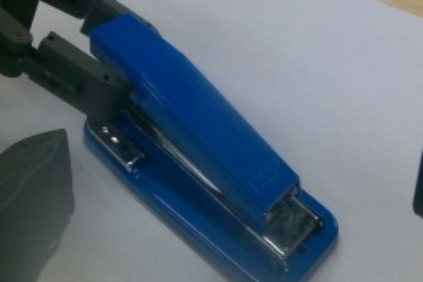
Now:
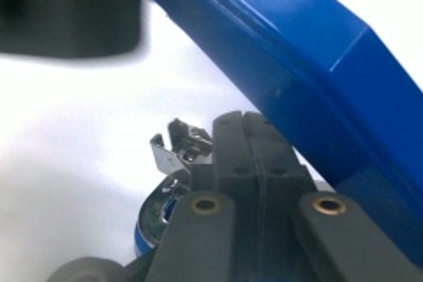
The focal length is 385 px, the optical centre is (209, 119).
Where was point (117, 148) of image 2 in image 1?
hidden
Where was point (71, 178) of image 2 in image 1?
hidden
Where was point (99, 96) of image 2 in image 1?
hidden
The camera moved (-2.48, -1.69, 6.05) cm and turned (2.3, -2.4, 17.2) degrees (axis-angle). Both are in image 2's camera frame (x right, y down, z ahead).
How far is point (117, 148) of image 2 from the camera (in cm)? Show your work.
Same point in image 1: hidden, so can't triangulate
Depth by eye ≈ 19.3 cm
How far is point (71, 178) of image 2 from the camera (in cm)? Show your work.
Same point in image 1: hidden, so can't triangulate
Depth by eye ≈ 18.6 cm
